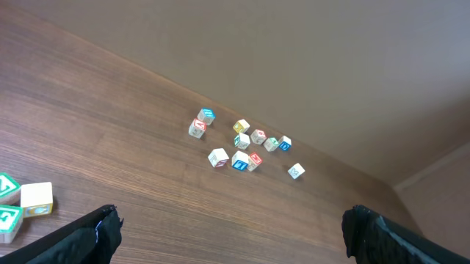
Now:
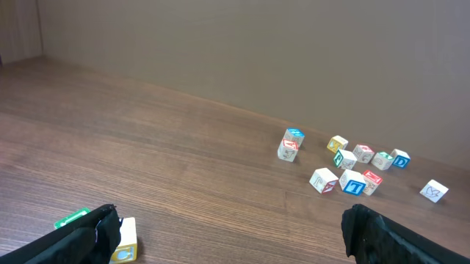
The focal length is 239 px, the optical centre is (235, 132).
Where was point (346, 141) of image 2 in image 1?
[248, 125]
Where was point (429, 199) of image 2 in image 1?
[291, 176]
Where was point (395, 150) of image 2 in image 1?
[283, 137]
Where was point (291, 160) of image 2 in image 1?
[198, 137]
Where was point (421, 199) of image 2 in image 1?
[287, 176]
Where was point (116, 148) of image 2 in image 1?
[32, 110]
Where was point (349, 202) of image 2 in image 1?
[233, 176]
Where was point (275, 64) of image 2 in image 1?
[203, 47]
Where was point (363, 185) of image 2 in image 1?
[246, 164]
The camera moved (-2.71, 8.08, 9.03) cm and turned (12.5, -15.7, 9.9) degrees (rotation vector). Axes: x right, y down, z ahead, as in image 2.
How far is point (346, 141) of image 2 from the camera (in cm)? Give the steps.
Match in image 1: (248, 125)
Lens distortion: small
Without the rotation = (248, 125) rotated by (-12.5, 15.7, -9.9) degrees = (320, 171)
Parallax in y = 171 - 141 = 30 px
Pixels from centre = 171 - 132 = 39 px
Depth = (focal length * move down - pixels from centre * move ahead) / parallax = (239 * 8.08 - 39 * 9.03) / 30 = (1931.12 - 352.17) / 30 = 1578.95 / 30 = 52.6 cm
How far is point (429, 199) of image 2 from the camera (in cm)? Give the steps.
Match in image 1: (291, 176)
Lens distortion: small
Without the rotation = (291, 176) rotated by (-12.5, 15.7, -9.9) degrees = (387, 223)
Parallax in x = 387 - 429 = -42 px
Pixels from centre = 387 - 235 = 152 px
Depth = (focal length * move right - pixels from centre * move ahead) / parallax = (239 * (-2.71) - 152 * 9.03) / (-42) = (-647.69 - 1372.56) / (-42) = -2020.25 / (-42) = 48.1 cm
